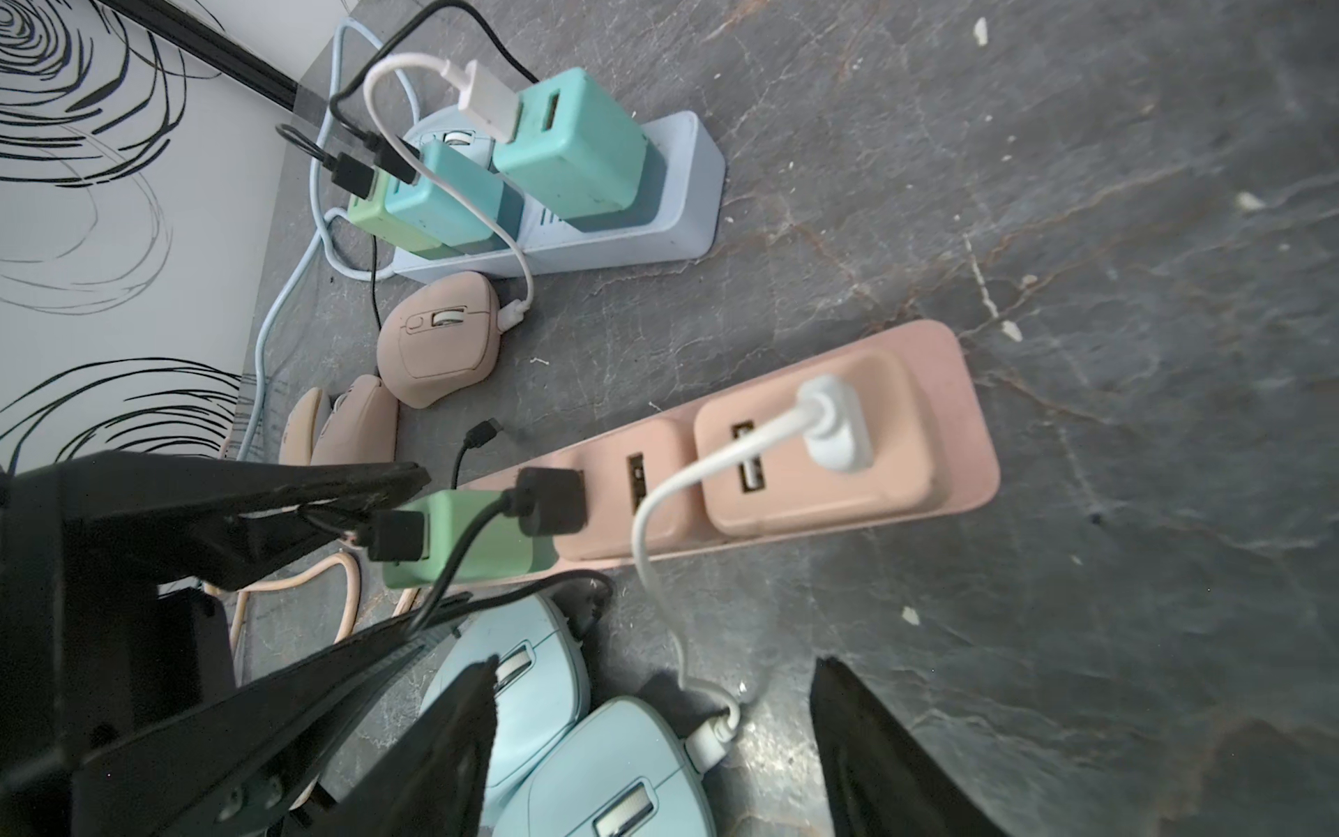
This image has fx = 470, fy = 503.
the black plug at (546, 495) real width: 0.017 m.
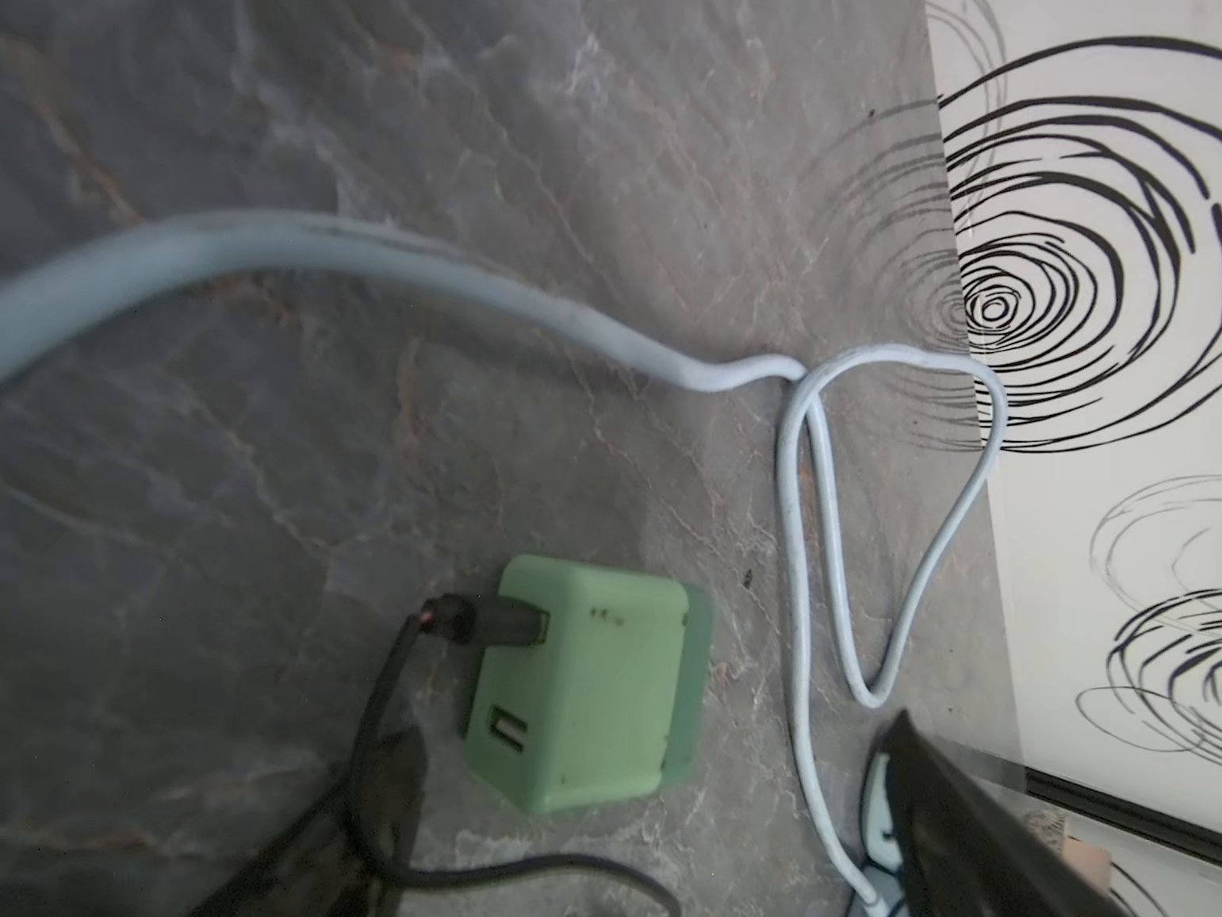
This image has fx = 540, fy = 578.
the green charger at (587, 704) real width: 0.050 m.
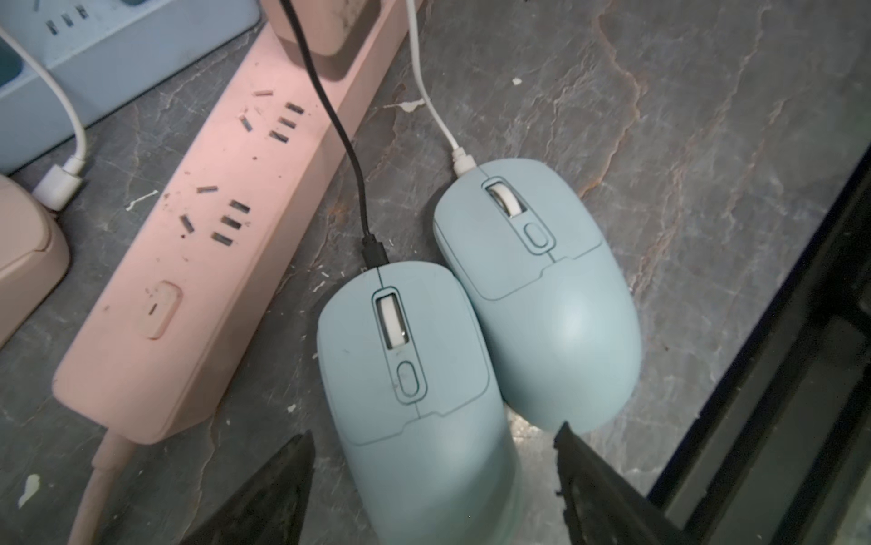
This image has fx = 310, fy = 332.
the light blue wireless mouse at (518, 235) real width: 0.053 m.
